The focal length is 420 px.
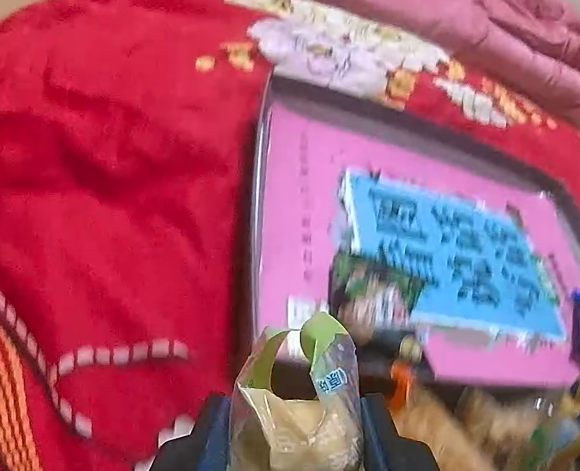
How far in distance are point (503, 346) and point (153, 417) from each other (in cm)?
20.1

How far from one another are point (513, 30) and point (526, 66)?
7.4cm

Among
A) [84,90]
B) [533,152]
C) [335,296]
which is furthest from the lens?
[533,152]

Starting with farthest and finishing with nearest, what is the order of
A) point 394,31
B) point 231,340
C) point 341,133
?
point 394,31 > point 341,133 > point 231,340

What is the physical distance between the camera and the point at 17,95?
23.7cm

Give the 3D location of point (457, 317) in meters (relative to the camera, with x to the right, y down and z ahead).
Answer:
(0.098, 0.046, 0.230)

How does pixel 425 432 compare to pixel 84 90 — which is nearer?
pixel 425 432

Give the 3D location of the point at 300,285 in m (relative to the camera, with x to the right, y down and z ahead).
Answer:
(0.005, 0.025, 0.211)

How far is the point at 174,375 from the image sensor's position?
149mm

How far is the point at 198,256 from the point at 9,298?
0.305 feet

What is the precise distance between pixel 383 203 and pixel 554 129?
0.434m

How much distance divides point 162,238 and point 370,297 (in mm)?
106

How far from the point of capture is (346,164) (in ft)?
0.964

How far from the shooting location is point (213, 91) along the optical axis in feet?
1.006

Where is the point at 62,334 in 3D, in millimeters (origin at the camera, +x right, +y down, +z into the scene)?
(-85, 34, 139)

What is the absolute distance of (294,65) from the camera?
1.252 ft

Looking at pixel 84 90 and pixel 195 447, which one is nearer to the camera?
pixel 195 447

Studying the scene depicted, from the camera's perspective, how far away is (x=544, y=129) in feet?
1.691

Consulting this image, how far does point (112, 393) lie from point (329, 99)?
0.260 meters

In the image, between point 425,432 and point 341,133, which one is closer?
point 425,432

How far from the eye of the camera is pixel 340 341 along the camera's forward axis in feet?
0.379

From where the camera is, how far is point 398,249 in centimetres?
25.3

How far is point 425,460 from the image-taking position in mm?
82
